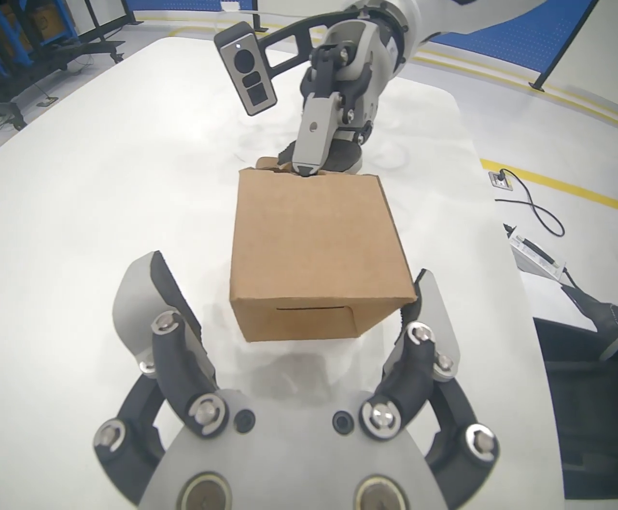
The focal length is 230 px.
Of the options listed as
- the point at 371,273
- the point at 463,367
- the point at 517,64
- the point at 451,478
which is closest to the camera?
the point at 451,478

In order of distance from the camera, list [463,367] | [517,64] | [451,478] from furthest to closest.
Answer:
[517,64] > [463,367] > [451,478]

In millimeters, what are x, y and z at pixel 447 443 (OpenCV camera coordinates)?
(43, 52, 61)

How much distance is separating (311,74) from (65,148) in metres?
0.289

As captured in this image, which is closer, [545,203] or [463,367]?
[463,367]

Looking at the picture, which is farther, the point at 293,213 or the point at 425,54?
the point at 425,54

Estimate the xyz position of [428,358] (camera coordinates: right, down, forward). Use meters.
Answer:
(0.044, 0.032, 0.074)

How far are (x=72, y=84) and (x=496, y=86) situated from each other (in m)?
3.562

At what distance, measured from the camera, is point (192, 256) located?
0.629ft

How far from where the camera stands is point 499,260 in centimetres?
22.1

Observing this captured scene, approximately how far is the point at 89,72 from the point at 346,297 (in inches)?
107.64

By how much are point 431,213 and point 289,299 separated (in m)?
0.225

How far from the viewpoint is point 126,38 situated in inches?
83.22

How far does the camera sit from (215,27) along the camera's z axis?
90.31 inches

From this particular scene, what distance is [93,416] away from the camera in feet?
0.422

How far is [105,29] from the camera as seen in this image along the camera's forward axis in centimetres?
211.8

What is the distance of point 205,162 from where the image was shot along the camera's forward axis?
0.831 ft

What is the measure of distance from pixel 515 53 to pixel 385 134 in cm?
314.8

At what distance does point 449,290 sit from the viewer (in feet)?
0.650

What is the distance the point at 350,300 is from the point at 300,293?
0.066ft

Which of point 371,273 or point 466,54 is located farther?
point 466,54

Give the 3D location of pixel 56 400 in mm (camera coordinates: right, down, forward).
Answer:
(-149, 88, 130)

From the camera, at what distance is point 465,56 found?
2.138 meters
